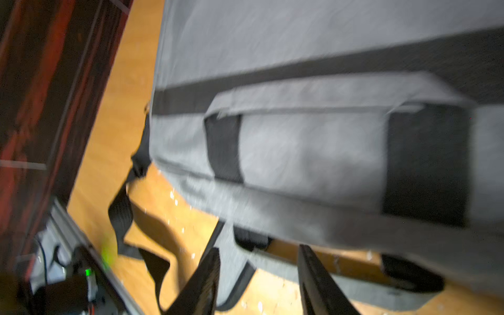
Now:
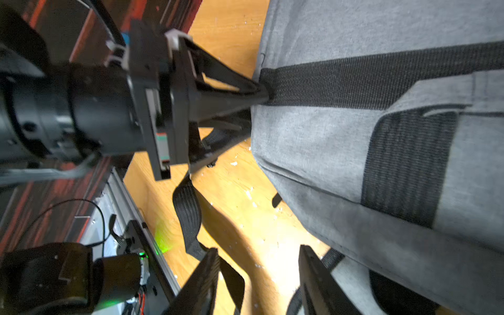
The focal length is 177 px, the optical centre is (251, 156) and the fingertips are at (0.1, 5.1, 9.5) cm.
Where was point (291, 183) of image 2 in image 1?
[176, 173]
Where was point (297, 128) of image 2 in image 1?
[179, 132]
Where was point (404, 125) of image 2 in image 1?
[216, 123]
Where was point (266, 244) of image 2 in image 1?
[186, 231]
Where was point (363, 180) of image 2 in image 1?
[209, 162]
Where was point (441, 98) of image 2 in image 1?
[221, 104]
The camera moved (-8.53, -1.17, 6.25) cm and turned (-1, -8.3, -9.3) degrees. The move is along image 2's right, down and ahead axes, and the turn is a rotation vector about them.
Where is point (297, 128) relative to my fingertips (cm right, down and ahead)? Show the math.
Same point in image 1: (179, 132)
Lens distortion: small
With the camera's turn undone = (179, 132) rotated by (1, 8.3, 9.3) degrees = (212, 121)
Shift in x = 212 - 297 = -85 px
Pixels from centre = 212 - 251 = -39 px
Depth = (focal length × move right - pixels from centre × move ahead) / shift = (177 × (-8.53) - (-39) × 6.25) / (-85) = (-1509.81 - (-243.75)) / (-85) = -1266.06 / (-85) = 14.9 cm
Right of the camera ≈ 3.9 cm
Down from the camera ≈ -2.2 cm
From the fingertips = (right, down, depth) - fingertips = (3.9, -2.2, 14.9) - (0.1, 5.1, 9.5) = (3.8, -7.3, 5.4) cm
Is that point where the fingertips would close? no
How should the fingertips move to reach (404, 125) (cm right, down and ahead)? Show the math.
Same point in image 1: (216, 123)
Lens distortion: small
With the camera's turn undone = (216, 123) rotated by (1, 8.3, 9.3) degrees = (248, 117)
Shift in x = 248 - 404 = -156 px
Pixels from centre = 248 - 251 = -3 px
Depth = (focal length × move right - pixels from centre × move ahead) / shift = (177 × (-8.53) - (-3) × 6.25) / (-156) = (-1509.81 - (-18.75)) / (-156) = -1491.06 / (-156) = 9.6 cm
Right of the camera = (x - centre x) × depth / focal length = (404 - 251) × 9.6 / 177 = 8.3 cm
Down from the camera = (y - centre y) × depth / focal length = (125 - 156) × 9.6 / 177 = -1.7 cm
From the fingertips = (right, down, depth) - fingertips = (8.3, -1.7, 9.6) - (0.1, 5.1, 9.5) = (8.2, -6.8, 0.1) cm
Is that point where the fingertips would close? no
